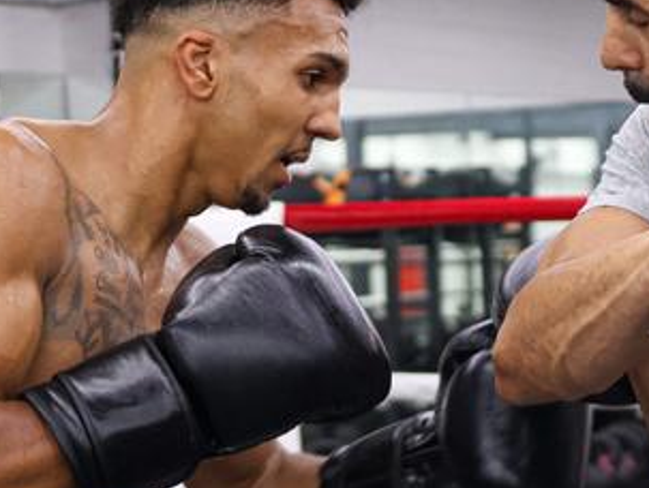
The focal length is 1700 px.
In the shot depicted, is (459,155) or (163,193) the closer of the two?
(163,193)

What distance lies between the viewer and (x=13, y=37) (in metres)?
6.21

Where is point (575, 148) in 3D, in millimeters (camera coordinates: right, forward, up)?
(1108, 7485, 423)

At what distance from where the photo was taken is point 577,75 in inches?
339

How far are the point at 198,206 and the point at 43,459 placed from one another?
38cm

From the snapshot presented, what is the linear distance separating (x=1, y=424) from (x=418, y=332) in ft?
16.5

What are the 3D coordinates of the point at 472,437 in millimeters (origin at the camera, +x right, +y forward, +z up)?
(145, 1660, -191)

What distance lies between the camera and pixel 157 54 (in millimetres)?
1654

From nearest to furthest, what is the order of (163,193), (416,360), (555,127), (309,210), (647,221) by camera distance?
(647,221), (163,193), (309,210), (416,360), (555,127)

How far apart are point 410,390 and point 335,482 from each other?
0.67 metres

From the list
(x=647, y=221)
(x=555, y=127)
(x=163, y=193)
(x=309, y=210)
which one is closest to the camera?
(x=647, y=221)

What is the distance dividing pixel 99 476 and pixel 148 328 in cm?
29

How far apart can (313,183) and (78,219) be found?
4379 mm

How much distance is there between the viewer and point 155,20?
1.66 metres

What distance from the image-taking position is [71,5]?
6.33 m

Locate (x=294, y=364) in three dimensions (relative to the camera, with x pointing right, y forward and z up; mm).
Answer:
(-27, 1525, -109)

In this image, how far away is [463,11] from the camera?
7.78m

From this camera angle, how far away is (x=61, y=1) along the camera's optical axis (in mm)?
6291

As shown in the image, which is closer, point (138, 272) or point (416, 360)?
point (138, 272)

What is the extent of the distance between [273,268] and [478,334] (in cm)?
30

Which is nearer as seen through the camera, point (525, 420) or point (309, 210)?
point (525, 420)

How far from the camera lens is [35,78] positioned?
20.3ft

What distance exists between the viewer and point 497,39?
8034 mm
